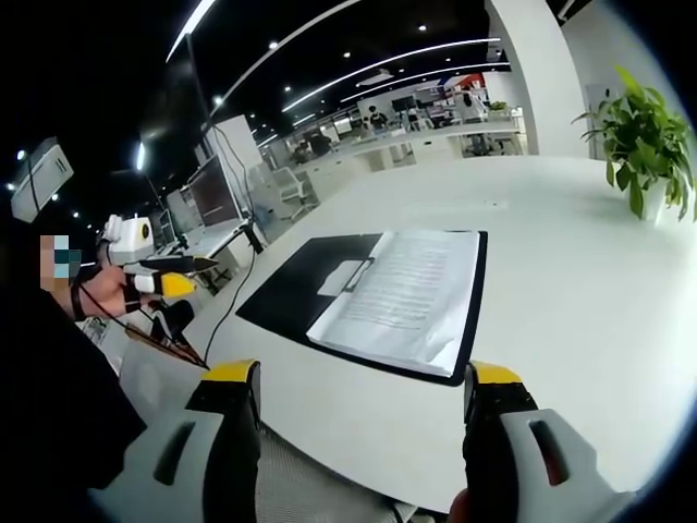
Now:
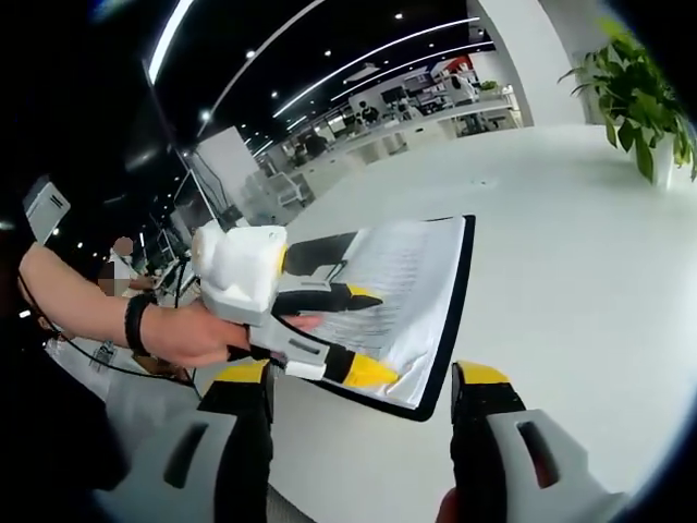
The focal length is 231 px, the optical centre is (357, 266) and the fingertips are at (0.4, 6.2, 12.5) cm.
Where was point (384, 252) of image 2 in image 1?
[411, 253]
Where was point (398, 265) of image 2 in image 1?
[425, 266]
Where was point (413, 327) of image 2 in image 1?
[444, 316]
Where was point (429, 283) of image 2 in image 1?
[454, 283]
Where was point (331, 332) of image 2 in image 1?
[369, 316]
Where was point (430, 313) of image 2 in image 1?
[456, 306]
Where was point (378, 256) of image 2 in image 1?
[405, 257]
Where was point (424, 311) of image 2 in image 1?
[451, 304]
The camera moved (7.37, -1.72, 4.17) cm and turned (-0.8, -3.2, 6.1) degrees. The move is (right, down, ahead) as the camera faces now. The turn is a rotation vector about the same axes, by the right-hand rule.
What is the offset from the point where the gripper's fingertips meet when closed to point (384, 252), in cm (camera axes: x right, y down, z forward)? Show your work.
Same point in image 1: (411, 253)
Lens distortion: small
Without the rotation = (411, 253) rotated by (0.8, 3.2, -6.1) degrees = (423, 243)
Disparity in x = 423 - 384 = 39 px
Pixels from centre = 423 - 357 = 66 px
Depth = (focal length * move right - pixels from centre * move ahead) / disparity = (231 * 7.37 - 66 * 4.17) / 39 = (1702.47 - 275.22) / 39 = 1427.25 / 39 = 36.6 cm
Right of the camera ≈ 4.4 cm
Down from the camera ≈ -2.3 cm
From the fingertips = (right, down, depth) - fingertips = (4.4, -2.3, 36.6) - (0.4, 6.2, 12.5) = (4.0, -8.5, 24.1) cm
Between the fingers? no
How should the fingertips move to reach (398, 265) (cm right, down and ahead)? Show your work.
Same point in image 1: (425, 266)
Lens distortion: small
Without the rotation = (425, 266) rotated by (0.8, 3.2, -6.1) degrees = (439, 255)
Disparity in x = 439 - 398 = 41 px
Pixels from centre = 439 - 357 = 82 px
Depth = (focal length * move right - pixels from centre * move ahead) / disparity = (231 * 7.37 - 82 * 4.17) / 41 = (1702.47 - 341.94) / 41 = 1360.53 / 41 = 33.2 cm
Right of the camera = (x - centre x) * depth / focal length = (398 - 357) * 33.2 / 231 = 5.9 cm
Down from the camera = (y - centre y) * depth / focal length = (265 - 266) * 33.2 / 231 = -0.1 cm
From the fingertips = (right, down, depth) - fingertips = (5.9, -0.1, 33.2) - (0.4, 6.2, 12.5) = (5.5, -6.3, 20.7) cm
Between the fingers? no
